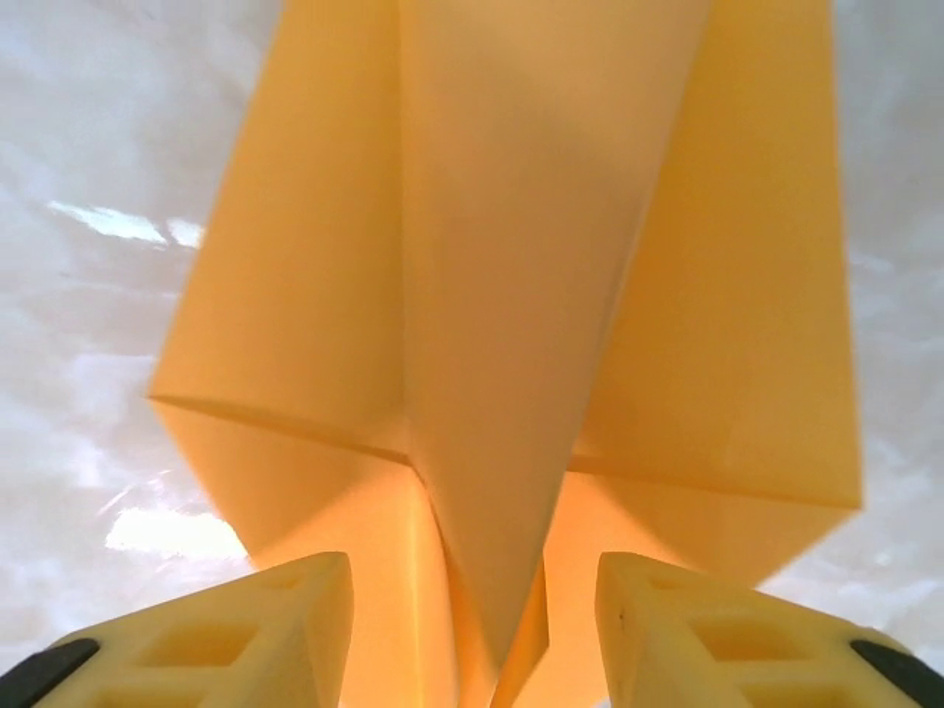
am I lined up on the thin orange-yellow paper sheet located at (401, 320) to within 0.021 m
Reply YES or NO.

NO.

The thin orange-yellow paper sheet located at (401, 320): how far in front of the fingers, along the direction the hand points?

Roughly 3.1 cm ahead of the tips.

